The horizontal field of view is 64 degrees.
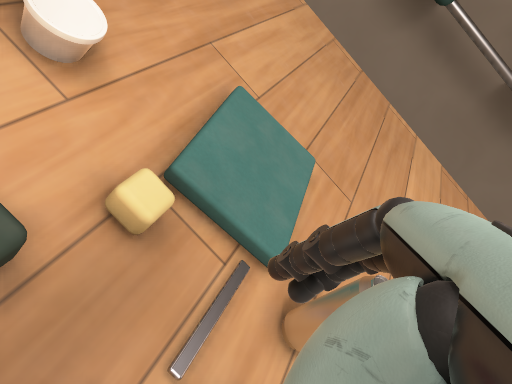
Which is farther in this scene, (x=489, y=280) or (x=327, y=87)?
(x=327, y=87)

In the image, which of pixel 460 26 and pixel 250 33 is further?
pixel 460 26

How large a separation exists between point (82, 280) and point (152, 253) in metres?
0.086

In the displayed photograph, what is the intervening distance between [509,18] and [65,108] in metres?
1.950

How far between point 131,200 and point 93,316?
4.67 inches

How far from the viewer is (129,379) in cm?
38.1

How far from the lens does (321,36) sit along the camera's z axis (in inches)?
49.21

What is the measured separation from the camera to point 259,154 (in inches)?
25.71

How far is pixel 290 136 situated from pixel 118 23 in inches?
13.23

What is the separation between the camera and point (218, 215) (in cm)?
53.9

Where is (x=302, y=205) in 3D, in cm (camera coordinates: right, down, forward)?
(8.1, 2.3, 71.6)

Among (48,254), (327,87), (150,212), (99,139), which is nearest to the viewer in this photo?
(48,254)

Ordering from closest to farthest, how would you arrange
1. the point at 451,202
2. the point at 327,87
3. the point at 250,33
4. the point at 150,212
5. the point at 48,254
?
the point at 48,254, the point at 150,212, the point at 250,33, the point at 327,87, the point at 451,202

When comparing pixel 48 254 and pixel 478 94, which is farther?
pixel 478 94

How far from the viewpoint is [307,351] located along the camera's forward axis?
0.271 feet

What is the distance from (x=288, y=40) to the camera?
41.67 inches

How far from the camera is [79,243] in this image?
0.415m

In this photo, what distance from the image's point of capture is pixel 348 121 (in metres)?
1.049

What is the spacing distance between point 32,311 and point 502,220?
238.4 cm

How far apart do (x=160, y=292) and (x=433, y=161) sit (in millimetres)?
1162

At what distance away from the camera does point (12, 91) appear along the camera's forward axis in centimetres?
45.3

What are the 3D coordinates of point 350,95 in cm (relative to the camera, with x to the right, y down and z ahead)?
(26.4, -27.0, 115.6)

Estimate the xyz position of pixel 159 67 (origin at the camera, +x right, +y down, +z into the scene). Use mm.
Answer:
(-151, -195, 647)
